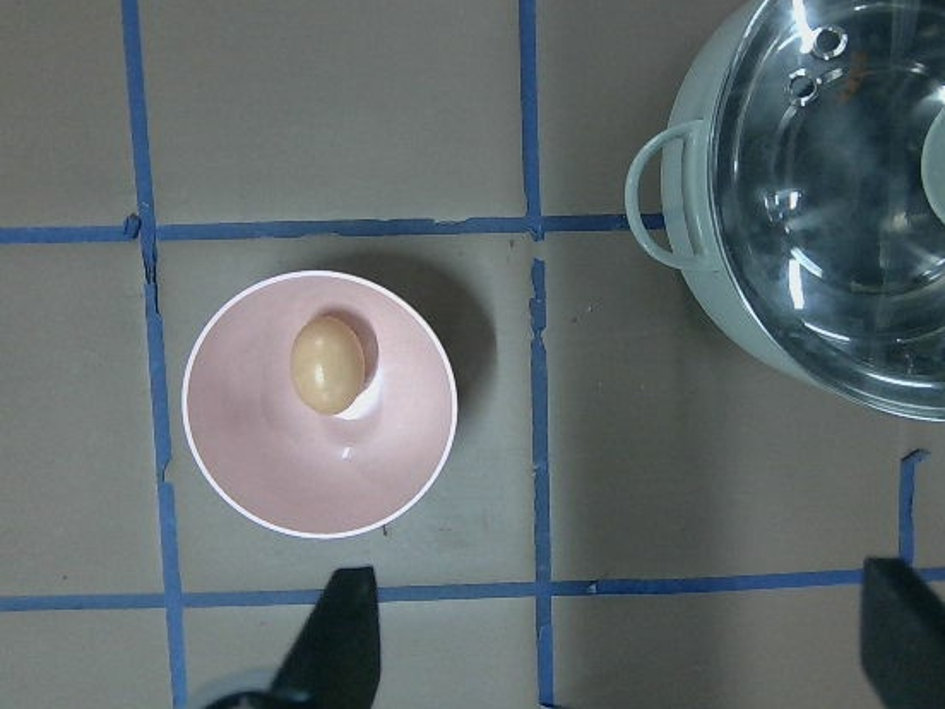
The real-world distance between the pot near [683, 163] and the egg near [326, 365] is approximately 23.4 centimetres.
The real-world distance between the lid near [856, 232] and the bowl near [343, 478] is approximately 33.4 centimetres.
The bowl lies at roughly 47.4 centimetres from the camera.
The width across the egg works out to 4.2 centimetres.
